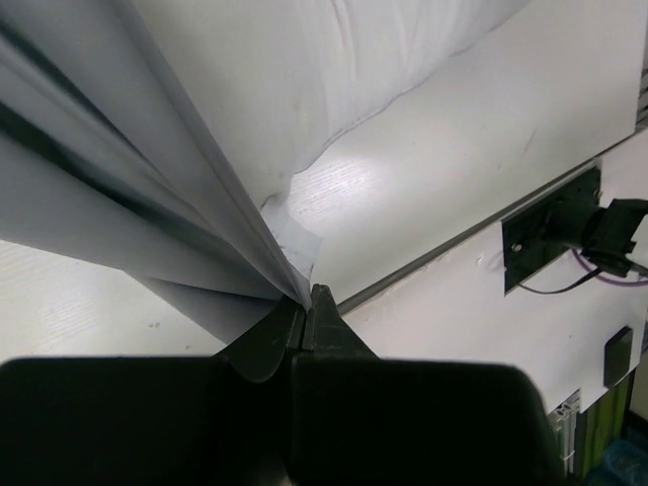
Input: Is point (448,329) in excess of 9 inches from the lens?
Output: Yep.
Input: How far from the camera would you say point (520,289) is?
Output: 23.3 inches.
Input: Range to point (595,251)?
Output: 18.8 inches.
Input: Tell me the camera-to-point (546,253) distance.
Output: 23.1 inches.
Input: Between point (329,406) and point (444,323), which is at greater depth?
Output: Point (444,323).
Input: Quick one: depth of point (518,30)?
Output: 16.9 inches.
